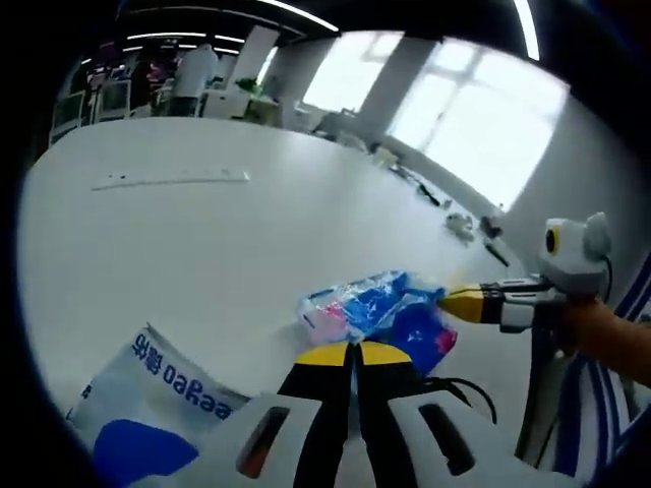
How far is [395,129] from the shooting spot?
228.4cm

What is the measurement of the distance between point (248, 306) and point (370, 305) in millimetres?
101

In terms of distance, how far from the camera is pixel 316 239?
28.5cm

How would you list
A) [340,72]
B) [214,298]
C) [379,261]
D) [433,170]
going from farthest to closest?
[340,72] → [433,170] → [379,261] → [214,298]

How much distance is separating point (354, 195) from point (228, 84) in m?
5.065

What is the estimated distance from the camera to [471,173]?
181.8cm

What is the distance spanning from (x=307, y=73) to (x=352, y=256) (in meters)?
4.594

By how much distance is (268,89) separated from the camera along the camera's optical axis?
3.909 metres

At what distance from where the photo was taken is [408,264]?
1.125ft

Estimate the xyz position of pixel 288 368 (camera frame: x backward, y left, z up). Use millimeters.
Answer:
(-139, 43, -88)

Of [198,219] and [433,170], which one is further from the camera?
[433,170]

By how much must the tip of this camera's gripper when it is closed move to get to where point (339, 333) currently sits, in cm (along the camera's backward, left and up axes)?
(-0.8, 0.2, -0.3)

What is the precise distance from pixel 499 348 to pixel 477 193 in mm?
1991

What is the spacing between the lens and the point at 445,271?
1.273 feet

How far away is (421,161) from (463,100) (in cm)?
91.1

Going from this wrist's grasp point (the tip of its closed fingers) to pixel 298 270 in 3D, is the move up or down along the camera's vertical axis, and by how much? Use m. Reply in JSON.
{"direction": "up", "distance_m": 0.029}

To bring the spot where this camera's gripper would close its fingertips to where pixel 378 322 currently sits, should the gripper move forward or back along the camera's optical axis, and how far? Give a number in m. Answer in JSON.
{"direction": "forward", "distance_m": 0.020}

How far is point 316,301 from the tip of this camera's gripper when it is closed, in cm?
3.4

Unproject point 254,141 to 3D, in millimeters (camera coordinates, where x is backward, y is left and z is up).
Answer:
(-526, 265, 314)

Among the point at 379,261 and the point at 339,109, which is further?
the point at 339,109

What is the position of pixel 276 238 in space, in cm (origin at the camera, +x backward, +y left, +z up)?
(-24.9, 8.4, 1.5)

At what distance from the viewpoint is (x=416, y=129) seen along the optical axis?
211.1cm

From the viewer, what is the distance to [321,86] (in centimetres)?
304.1

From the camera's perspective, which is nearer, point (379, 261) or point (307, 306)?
point (307, 306)

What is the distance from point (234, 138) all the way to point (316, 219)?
0.410 m

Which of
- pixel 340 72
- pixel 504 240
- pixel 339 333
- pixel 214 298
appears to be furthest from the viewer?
pixel 340 72

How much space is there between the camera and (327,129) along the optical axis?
85.39 inches
